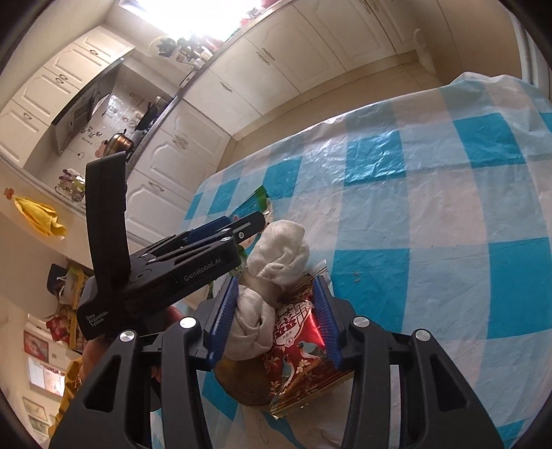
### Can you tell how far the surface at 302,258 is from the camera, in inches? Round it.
5in.

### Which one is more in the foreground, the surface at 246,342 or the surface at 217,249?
The surface at 246,342.

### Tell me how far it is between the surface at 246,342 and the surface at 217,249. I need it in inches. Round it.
2in.

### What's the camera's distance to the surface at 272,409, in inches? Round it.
3in.

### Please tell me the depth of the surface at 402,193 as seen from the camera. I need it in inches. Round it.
5in.

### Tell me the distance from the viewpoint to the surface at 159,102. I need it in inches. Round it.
61in.

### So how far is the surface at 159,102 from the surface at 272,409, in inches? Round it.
89in.

